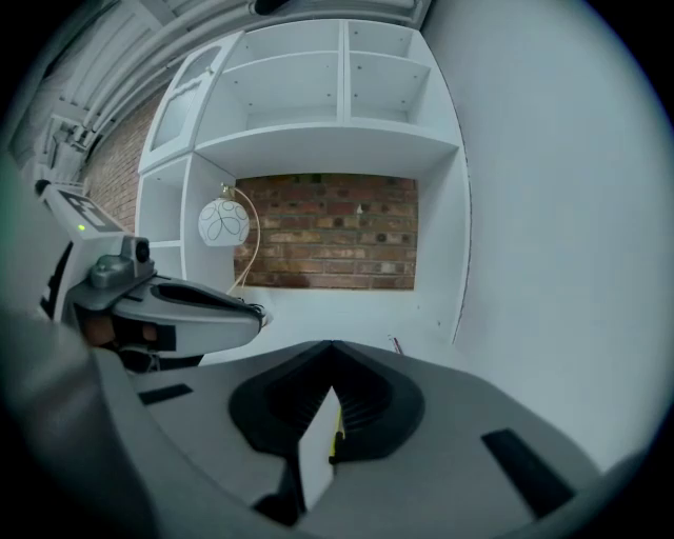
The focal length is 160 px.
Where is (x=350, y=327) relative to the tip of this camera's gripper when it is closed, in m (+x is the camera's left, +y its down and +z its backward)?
(-0.047, 0.140, -0.338)

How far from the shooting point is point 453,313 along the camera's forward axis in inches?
13.31

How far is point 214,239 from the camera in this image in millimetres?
314

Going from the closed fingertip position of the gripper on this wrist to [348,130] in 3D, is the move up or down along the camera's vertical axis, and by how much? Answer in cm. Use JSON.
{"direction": "up", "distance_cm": 34.3}

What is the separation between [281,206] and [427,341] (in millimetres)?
668

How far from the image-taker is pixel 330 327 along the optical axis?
1.451ft

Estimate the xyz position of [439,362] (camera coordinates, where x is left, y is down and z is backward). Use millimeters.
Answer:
(-223, 217, -274)

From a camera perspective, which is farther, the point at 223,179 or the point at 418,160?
the point at 223,179

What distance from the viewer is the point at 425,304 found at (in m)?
0.469

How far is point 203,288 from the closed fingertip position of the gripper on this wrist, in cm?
11.4

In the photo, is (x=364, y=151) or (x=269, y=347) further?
(x=364, y=151)

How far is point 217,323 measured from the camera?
0.086 m

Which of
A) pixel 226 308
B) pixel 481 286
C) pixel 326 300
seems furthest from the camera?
pixel 326 300

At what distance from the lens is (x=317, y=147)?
0.361 meters

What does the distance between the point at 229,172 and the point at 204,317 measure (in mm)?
586

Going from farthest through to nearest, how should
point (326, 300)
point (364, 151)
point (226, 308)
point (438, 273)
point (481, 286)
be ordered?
1. point (326, 300)
2. point (438, 273)
3. point (364, 151)
4. point (481, 286)
5. point (226, 308)

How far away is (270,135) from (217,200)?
0.199 metres

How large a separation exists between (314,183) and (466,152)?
506mm

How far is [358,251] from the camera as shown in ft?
1.997

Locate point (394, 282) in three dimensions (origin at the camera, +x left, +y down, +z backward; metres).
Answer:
(-0.236, 0.082, -0.622)

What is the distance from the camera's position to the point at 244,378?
0.159 feet

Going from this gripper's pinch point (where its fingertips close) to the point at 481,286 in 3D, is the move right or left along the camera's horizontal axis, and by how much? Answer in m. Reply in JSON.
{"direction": "right", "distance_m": 0.315}

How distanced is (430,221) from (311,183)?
45.3 centimetres

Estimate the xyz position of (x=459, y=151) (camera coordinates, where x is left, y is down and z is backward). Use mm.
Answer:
(-301, -272, -280)

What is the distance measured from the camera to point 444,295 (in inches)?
14.88

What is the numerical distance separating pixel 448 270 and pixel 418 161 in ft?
1.060

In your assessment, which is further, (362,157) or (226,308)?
(362,157)
